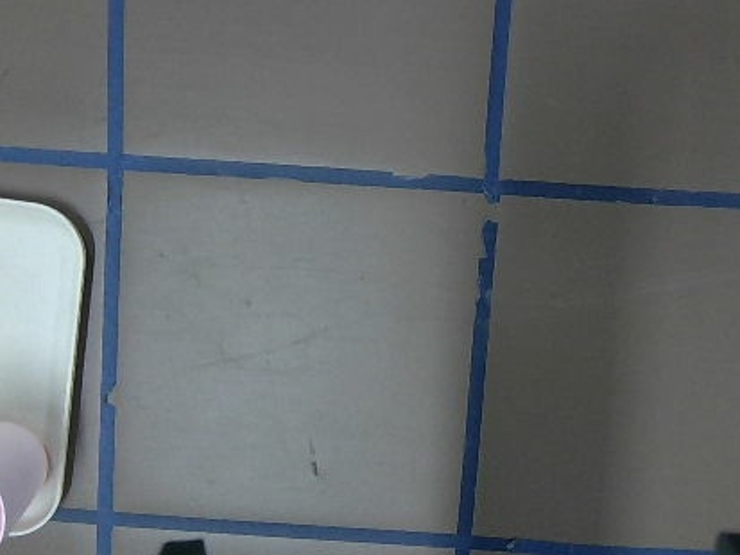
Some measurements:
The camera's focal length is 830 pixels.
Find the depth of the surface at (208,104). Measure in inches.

Roughly 20.5 inches

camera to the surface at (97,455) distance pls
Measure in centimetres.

Roughly 56.0 centimetres

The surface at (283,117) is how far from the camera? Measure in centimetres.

Roughly 52.1 centimetres

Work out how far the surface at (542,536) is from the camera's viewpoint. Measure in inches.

Roughly 22.0 inches

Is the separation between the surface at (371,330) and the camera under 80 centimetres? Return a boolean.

True

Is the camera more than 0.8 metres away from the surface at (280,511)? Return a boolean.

False

